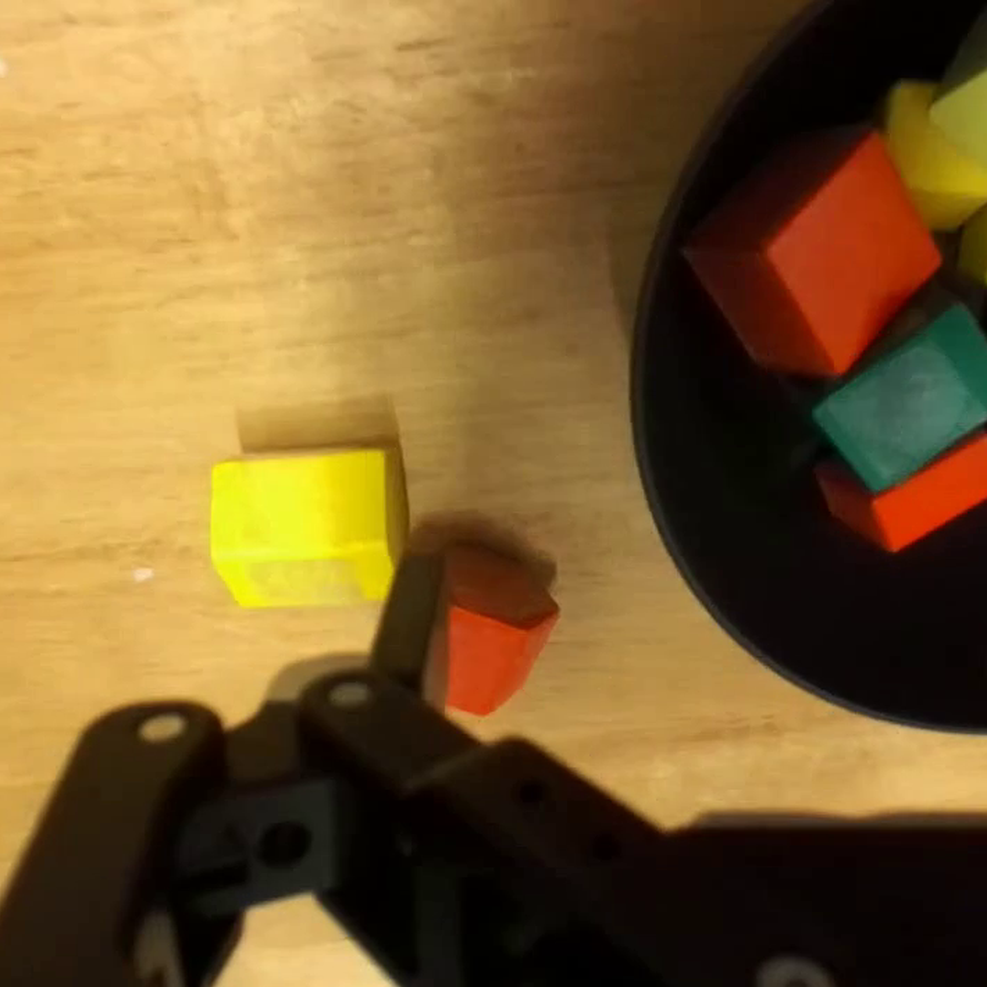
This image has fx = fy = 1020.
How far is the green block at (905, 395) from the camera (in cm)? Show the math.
Actual span: about 3.7 cm
Edge pixels: (837, 448), (984, 336)
Span in the image = sqrt((984 - 837)^2 + (448 - 336)^2) = 185 px
Depth = focal length * actual span / span in the image = 1020 * 3.7 / 185 = 20.4 cm
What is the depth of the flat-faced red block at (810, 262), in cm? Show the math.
Actual span: about 4.4 cm
Edge pixels: (727, 320), (909, 194)
Span in the image = sqrt((909 - 727)^2 + (320 - 194)^2) = 221 px
Depth = focal length * actual span / span in the image = 1020 * 4.4 / 221 = 20.3 cm
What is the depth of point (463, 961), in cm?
9.9
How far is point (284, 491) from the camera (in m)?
0.23
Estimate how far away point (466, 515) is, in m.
0.27
